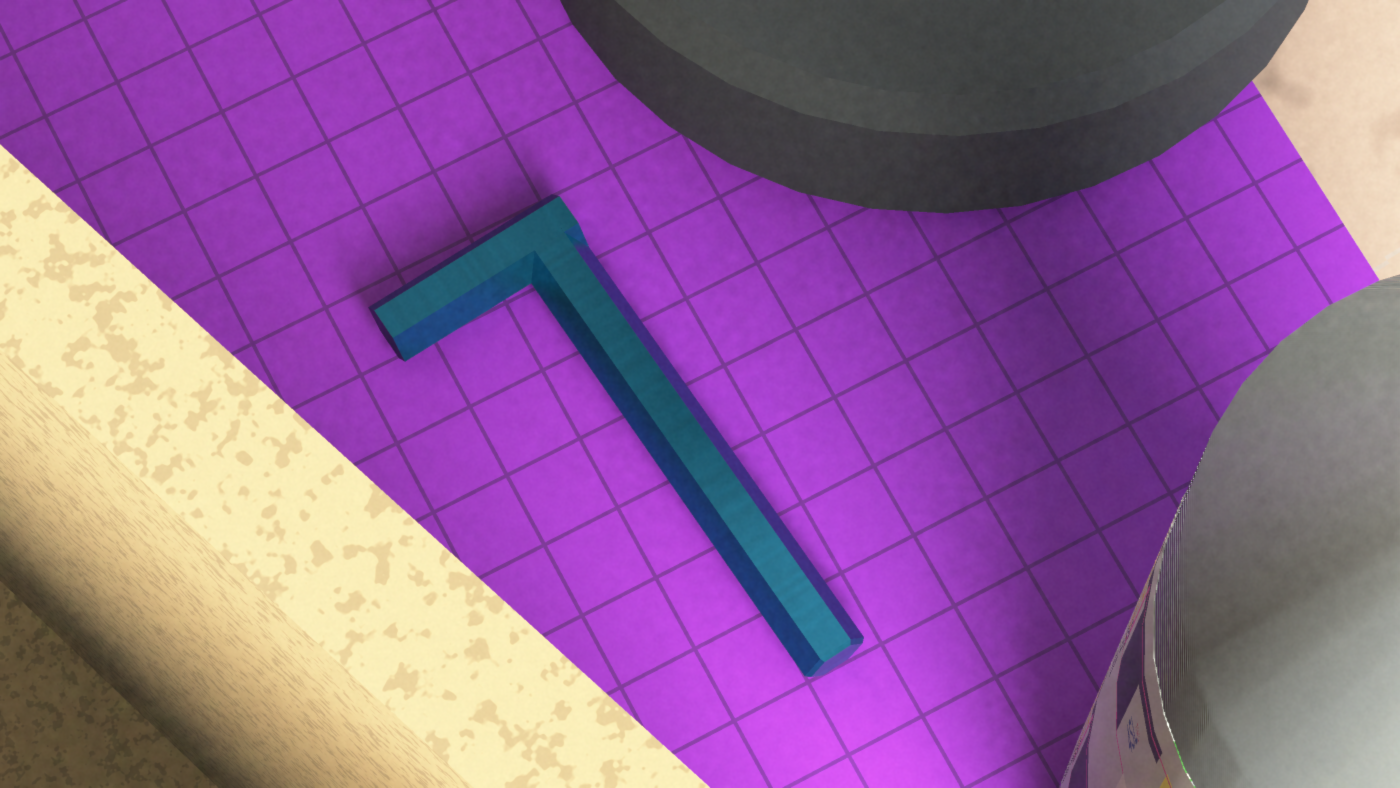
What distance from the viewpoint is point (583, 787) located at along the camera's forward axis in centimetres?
21.6

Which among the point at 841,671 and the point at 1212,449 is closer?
the point at 1212,449

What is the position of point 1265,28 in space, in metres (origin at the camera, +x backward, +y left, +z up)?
(-0.447, -0.075, 0.049)

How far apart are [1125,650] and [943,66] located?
0.110m

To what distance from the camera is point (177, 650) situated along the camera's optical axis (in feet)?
1.022

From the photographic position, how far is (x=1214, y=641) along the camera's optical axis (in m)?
0.295

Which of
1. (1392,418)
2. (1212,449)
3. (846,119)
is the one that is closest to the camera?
(1392,418)

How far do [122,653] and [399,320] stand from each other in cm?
9.0

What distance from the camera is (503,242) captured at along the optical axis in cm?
45.5

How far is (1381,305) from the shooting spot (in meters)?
0.299

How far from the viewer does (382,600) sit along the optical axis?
0.220m

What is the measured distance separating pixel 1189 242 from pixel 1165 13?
0.040 metres

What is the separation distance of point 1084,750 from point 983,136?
9.0cm

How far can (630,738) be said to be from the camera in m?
0.217

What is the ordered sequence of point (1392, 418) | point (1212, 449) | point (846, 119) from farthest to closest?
point (846, 119), point (1212, 449), point (1392, 418)

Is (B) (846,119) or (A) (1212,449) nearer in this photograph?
(A) (1212,449)

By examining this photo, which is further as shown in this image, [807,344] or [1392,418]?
[807,344]

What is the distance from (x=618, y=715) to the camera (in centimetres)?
21.7

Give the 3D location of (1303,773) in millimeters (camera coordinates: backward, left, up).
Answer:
(-289, -52, -33)

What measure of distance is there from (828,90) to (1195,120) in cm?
5.7

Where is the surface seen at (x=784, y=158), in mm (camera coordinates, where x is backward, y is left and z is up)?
(-452, -11, 32)

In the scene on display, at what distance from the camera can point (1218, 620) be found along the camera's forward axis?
295mm

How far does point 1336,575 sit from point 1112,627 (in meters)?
0.167
